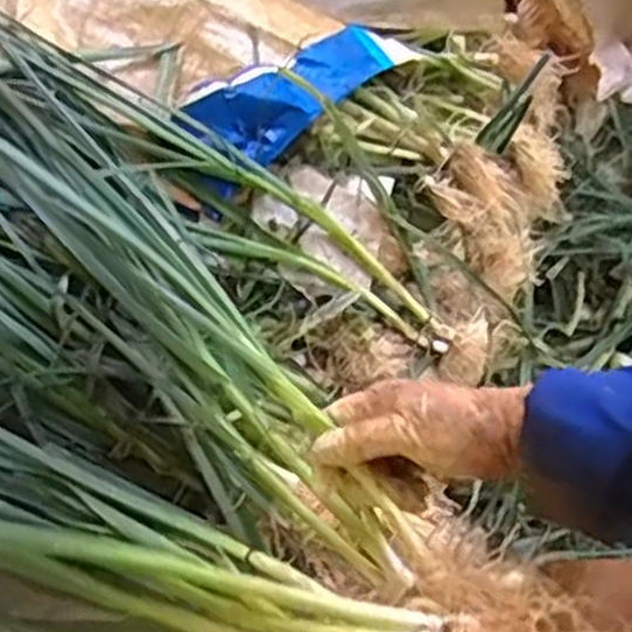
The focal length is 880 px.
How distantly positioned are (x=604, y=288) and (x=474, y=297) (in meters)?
0.489

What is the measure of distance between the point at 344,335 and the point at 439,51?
15.57 inches

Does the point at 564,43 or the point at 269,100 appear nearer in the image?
the point at 269,100

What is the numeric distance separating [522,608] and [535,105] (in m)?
0.725

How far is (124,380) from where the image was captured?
0.722 metres

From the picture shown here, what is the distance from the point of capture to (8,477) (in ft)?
2.186

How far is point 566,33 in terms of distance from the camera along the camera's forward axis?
42.77 inches

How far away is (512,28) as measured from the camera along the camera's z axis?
1.044m

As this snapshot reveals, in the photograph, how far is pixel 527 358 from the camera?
106.1 cm

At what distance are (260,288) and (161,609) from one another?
312 millimetres

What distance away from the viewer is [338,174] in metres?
0.816

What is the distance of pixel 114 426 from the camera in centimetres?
71.5

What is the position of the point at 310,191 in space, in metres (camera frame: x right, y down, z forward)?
(-0.005, -0.115, 0.816)

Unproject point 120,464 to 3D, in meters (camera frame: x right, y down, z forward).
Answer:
(-0.157, 0.119, 0.713)

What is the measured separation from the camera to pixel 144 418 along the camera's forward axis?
72.0 centimetres

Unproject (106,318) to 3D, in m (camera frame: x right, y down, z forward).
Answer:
(-0.175, 0.002, 0.739)

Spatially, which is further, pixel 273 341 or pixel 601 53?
pixel 601 53

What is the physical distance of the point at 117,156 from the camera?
783mm

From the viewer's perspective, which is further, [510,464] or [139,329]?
[139,329]

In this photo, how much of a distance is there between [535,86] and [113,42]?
49.4 cm

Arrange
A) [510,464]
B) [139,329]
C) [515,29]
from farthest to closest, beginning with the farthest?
[515,29] → [139,329] → [510,464]

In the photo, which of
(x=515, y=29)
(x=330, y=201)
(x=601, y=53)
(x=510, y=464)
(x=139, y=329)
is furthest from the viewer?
(x=601, y=53)

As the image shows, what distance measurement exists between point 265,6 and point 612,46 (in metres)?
0.736
